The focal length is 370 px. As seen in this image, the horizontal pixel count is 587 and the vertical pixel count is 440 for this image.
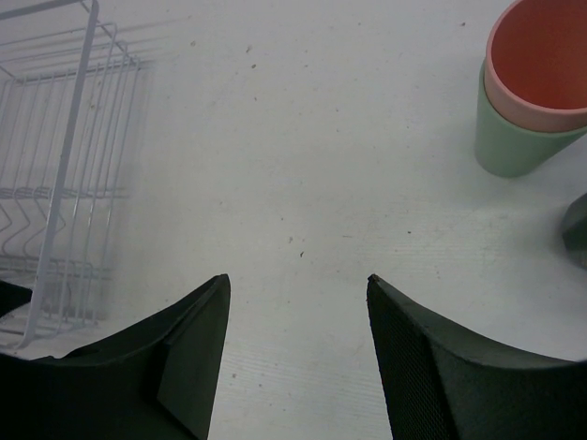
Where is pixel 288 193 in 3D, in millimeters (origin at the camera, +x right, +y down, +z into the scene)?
(-6, -30, 421)

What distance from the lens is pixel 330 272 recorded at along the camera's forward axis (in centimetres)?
38.6

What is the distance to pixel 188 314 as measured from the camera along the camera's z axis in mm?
103

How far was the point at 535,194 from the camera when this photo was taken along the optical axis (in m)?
0.339

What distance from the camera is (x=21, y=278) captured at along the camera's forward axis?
0.526m

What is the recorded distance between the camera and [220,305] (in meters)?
0.133

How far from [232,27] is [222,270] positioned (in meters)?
0.325

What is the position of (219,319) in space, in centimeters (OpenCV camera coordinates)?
(-2.6, 3.6, 13.1)

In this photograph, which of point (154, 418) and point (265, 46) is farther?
point (265, 46)

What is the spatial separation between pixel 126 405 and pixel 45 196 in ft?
1.929

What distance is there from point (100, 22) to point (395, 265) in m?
0.585

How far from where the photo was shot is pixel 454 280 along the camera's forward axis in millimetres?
347

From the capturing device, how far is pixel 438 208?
36.5cm

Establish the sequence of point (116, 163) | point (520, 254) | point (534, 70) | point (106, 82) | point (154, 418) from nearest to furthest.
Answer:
1. point (154, 418)
2. point (534, 70)
3. point (520, 254)
4. point (116, 163)
5. point (106, 82)

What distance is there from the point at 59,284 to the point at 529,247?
0.567 metres

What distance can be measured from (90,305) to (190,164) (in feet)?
0.743

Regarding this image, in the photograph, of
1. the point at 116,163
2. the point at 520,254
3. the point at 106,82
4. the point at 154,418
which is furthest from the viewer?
the point at 106,82

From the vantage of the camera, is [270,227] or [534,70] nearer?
[534,70]

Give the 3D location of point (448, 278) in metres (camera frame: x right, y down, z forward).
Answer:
(0.149, 0.056, 0.349)

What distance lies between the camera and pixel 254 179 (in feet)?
1.439

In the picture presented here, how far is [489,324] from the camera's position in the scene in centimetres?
33.0

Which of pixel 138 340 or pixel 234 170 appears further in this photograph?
pixel 234 170

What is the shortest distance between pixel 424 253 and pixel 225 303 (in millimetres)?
270
